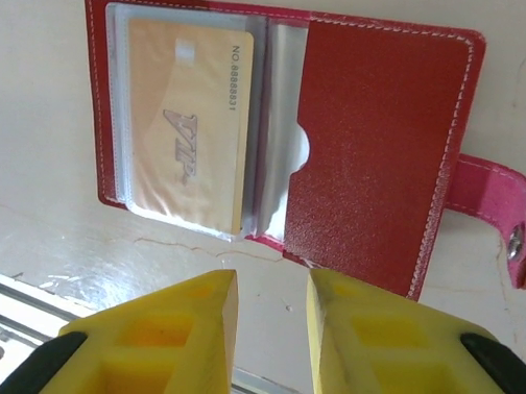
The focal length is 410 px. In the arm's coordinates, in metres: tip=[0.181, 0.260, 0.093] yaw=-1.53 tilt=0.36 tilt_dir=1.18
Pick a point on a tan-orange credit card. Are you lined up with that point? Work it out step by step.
Tan-orange credit card: at (191, 73)
Going straight down, the gripper lands at: (334, 175)
Offset right in the picture ~ -0.057 m
Offset up in the picture ~ 0.037 m
Picture right, in the arm's axes = (cos(yaw), sin(yaw)) = (cos(-1.53), sin(-1.53)) = (0.041, -0.999)
Picture up, in the arm's axes = (-sin(yaw), cos(yaw)) = (0.999, 0.041)
Move = offset right * picture right + offset up * picture up = -0.057 * (0.041, -0.999) + 0.037 * (0.999, 0.041) = (0.035, 0.058) m
Goal = tip + move = (0.181, 0.260) + (0.035, 0.058) = (0.216, 0.318) m
Distance to move = sqrt(0.035**2 + 0.058**2) = 0.068 m
Lined up (within 0.02 m)? 0.068 >= 0.02, so no
